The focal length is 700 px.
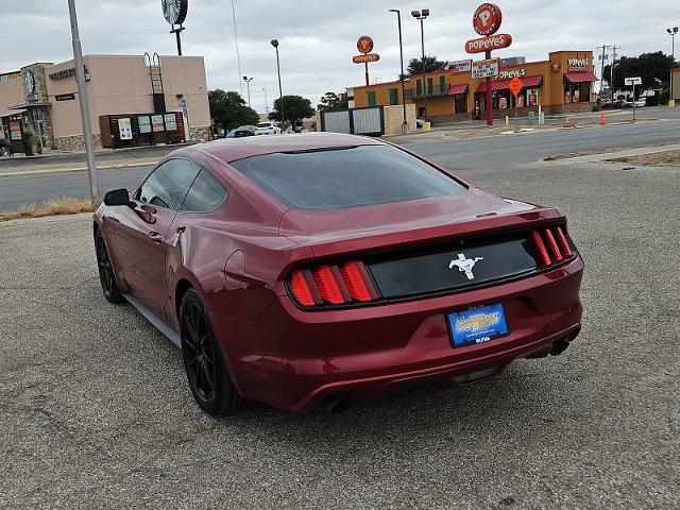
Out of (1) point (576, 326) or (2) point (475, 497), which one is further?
(1) point (576, 326)

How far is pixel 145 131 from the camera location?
5297cm

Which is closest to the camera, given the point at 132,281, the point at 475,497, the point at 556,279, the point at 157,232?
the point at 475,497

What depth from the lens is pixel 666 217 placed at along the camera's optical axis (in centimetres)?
931

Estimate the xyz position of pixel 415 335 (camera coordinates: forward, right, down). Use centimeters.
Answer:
(308, 34, 36)

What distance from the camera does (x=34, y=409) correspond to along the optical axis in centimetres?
410

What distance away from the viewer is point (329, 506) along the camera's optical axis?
2.91 meters

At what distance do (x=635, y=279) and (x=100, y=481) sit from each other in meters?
4.91

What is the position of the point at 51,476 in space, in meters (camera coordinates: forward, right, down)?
(3.28, -1.36, 1.04)

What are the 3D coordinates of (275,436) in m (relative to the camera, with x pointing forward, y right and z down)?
(3.59, -0.33, 0.93)

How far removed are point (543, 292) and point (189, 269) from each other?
1853 millimetres

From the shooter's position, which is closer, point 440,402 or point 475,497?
point 475,497

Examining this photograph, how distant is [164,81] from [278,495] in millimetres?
63067

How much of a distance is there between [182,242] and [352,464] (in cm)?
161

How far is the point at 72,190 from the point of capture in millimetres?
20219

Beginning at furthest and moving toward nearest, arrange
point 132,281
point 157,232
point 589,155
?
point 589,155 > point 132,281 > point 157,232

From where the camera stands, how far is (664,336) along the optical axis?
4766 mm

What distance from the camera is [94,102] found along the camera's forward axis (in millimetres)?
57719

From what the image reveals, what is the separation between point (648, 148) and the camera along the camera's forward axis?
68.2ft

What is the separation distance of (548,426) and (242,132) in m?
48.7

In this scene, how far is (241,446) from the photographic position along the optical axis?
349cm

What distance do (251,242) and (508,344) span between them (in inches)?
51.7

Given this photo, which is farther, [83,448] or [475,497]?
[83,448]
